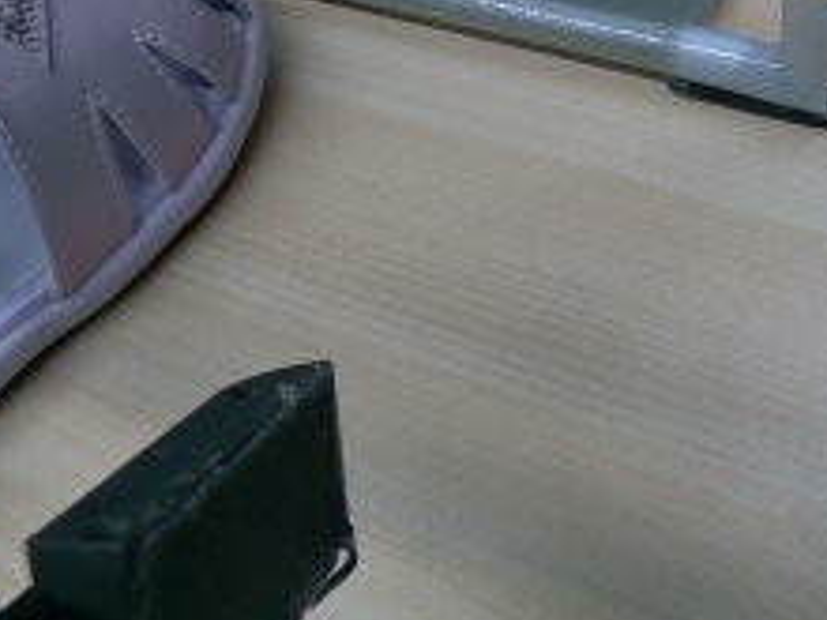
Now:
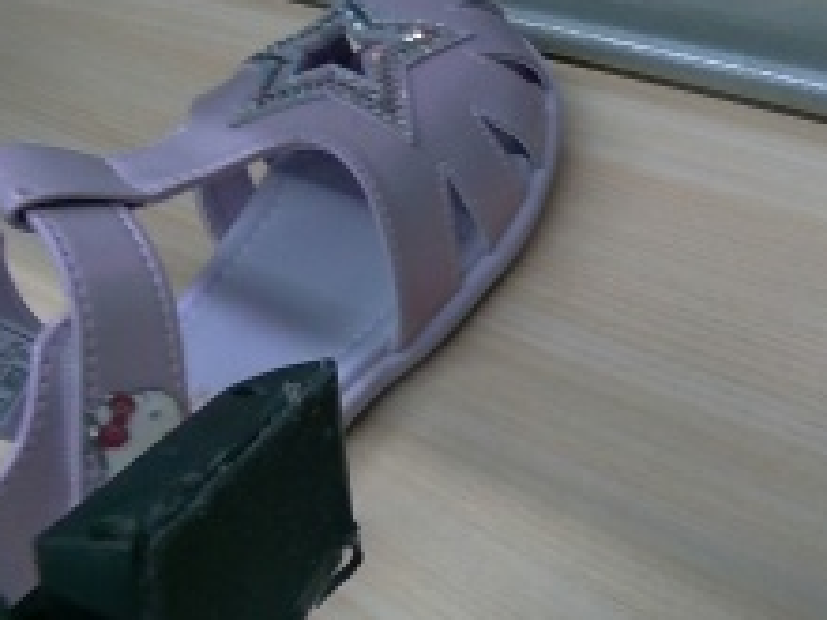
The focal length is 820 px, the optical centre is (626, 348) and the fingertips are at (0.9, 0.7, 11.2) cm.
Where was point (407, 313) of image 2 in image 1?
[62, 259]
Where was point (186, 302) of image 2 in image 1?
out of view
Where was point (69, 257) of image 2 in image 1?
out of view
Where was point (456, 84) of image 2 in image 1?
[113, 6]
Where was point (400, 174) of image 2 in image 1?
[32, 103]
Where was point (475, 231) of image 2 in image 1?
[149, 169]
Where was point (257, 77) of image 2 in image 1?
out of view
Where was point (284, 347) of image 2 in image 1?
out of view
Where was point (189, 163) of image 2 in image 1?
out of view
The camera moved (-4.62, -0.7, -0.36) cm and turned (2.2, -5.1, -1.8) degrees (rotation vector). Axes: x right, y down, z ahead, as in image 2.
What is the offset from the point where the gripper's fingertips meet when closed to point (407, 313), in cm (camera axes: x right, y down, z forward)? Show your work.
Same point in image 1: (62, 259)
Lens distortion: small
With the camera's turn undone = (62, 259) rotated by (-2.2, 5.1, 1.8) degrees = (168, 279)
Shift in x = 168 - 407 = -239 px
Pixels from centre = 168 - 626 = -458 px
Depth = (focal length × move right - pixels from centre × move ahead) / shift = (820 × (-4.62) - (-458) × (-0.36)) / (-239) = (-3788.4 - 164.88) / (-239) = -3953.28 / (-239) = 16.5 cm
Right of the camera = (x - centre x) × depth / focal length = (407 - 626) × 16.5 / 820 = -4.4 cm
Down from the camera = (y - centre y) × depth / focal length = (313 - 348) × 16.5 / 820 = -0.7 cm
From the fingertips = (right, down, depth) - fingertips = (-4.4, -0.7, 16.5) - (0.9, 0.7, 11.2) = (-5.3, -1.4, 5.3) cm
Between the fingers? no
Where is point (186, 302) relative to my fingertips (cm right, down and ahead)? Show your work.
Same point in image 1: out of view, so can't triangulate
Estimated depth ≈ 18.0 cm
Right of the camera = (x - centre x) × depth / focal length = (186 - 626) × 18.0 / 820 = -9.7 cm
Down from the camera = (y - centre y) × depth / focal length = (302 - 348) × 18.0 / 820 = -1.0 cm
From the fingertips = (right, down, depth) - fingertips = (-9.7, -1.0, 18.0) - (0.9, 0.7, 11.2) = (-10.6, -1.7, 6.8) cm
Between the fingers? no
